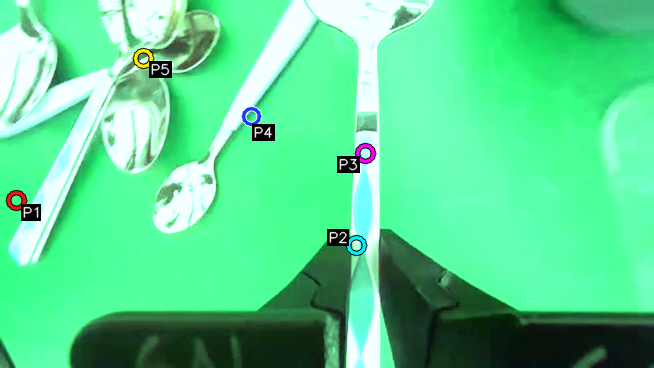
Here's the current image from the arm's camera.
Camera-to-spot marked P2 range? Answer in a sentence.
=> Measured from the camera, the spot marked P2 is 0.101 m away.
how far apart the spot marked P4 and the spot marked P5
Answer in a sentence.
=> The segment joining the spot marked P4 and the spot marked P5 has a length of 0.066 m.
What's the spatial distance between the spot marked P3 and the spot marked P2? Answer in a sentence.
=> Measured in 3D, the distance from the spot marked P3 to the spot marked P2 is 0.028 m.
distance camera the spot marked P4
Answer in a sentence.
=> From the look of it, the spot marked P4 is 0.190 m from the camera.
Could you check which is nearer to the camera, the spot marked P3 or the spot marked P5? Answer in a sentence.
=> Between the spot marked P3 and the spot marked P5, the one that comes first in depth is the spot marked P3.
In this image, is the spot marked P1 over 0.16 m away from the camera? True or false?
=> True.
